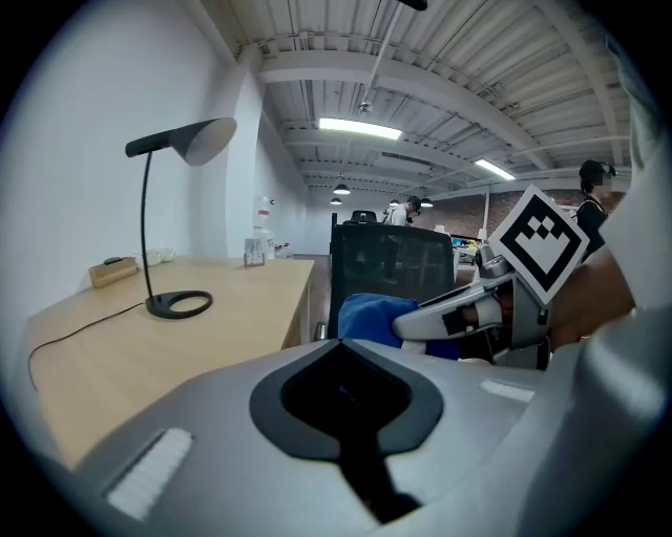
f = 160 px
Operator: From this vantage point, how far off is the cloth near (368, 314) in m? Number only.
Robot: 0.17
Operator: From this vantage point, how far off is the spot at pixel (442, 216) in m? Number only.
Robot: 4.79
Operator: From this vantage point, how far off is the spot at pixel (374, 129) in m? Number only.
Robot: 1.84
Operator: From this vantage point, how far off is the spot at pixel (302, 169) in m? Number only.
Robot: 4.36
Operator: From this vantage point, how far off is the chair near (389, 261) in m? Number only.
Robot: 0.56
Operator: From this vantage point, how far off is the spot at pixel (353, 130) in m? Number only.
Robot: 1.90
